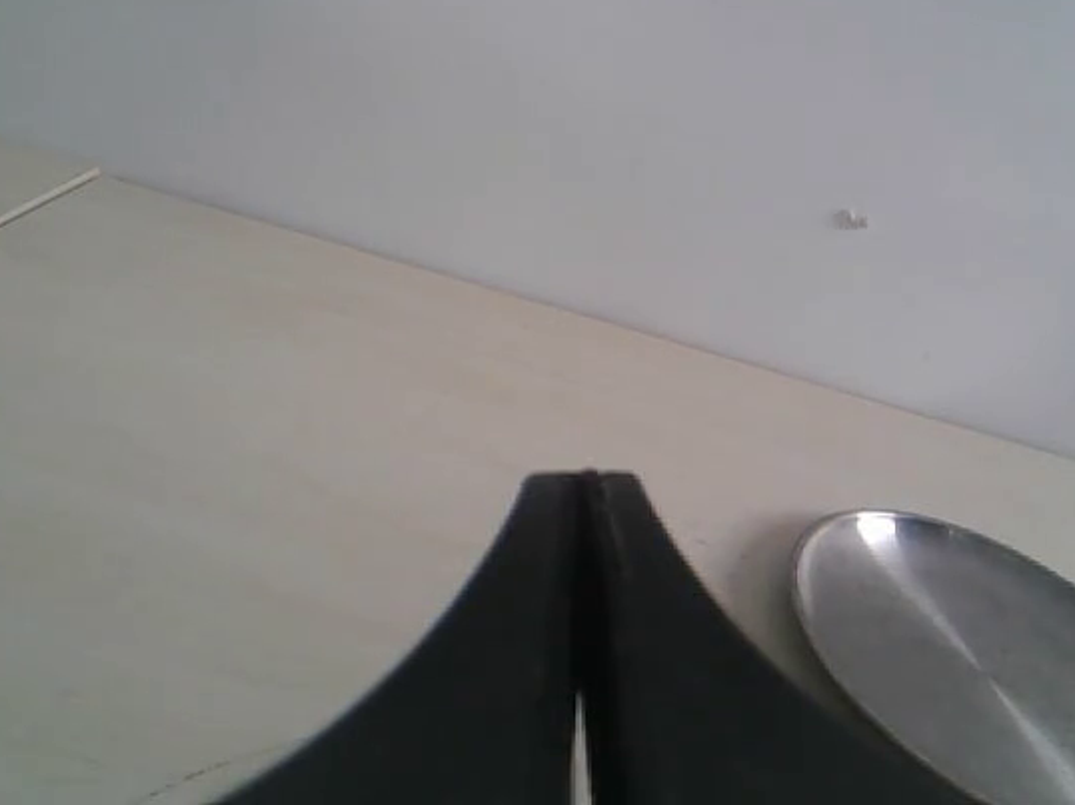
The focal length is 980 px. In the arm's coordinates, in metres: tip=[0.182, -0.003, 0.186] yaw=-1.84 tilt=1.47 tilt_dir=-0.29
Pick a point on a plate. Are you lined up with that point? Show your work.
Plate: pixel (1002, 676)
Where the gripper would land if lowered vertically: below the picture
Offset right in the picture ≈ 0.263 m
Offset up in the picture ≈ 0.241 m
Picture right, in the arm's axes = (cos(yaw), sin(yaw)) = (cos(-1.84), sin(-1.84)) = (-0.266, -0.964)
Picture up, in the arm's axes = (-sin(yaw), cos(yaw)) = (0.964, -0.266)
Move = offset right × picture right + offset up × picture up = 0.263 × (-0.266, -0.964) + 0.241 × (0.964, -0.266) = (0.162, -0.318) m
New position = tip + move = (0.182, -0.003) + (0.162, -0.318) = (0.344, -0.321) m
Length of the move = √(0.162² + (-0.318)²) = 0.357 m
Lined up (within 0.02 m)? 0.357 ≥ 0.02, so no
